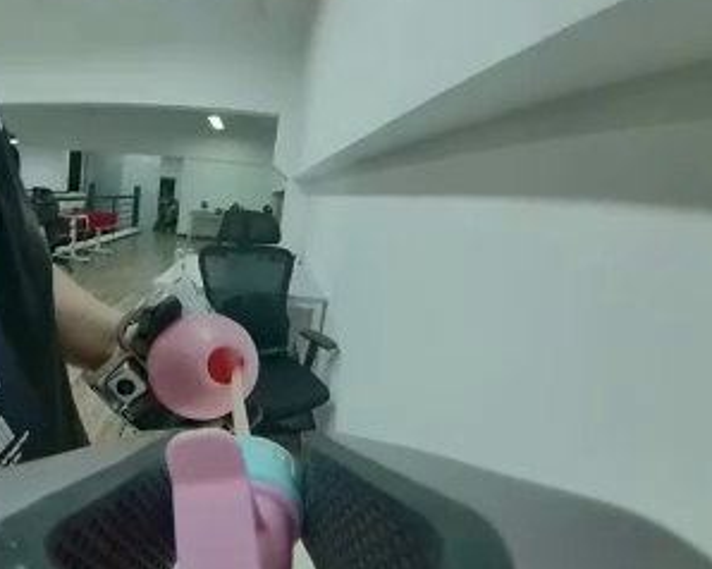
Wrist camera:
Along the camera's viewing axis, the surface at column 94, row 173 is 420 cm out.
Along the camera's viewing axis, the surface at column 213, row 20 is 275 cm out.
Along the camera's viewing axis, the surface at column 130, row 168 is 437 cm out.
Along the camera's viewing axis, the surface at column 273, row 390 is 154 cm out.
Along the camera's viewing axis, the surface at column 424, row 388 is 92 cm out.
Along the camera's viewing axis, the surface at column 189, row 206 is 463 cm out.
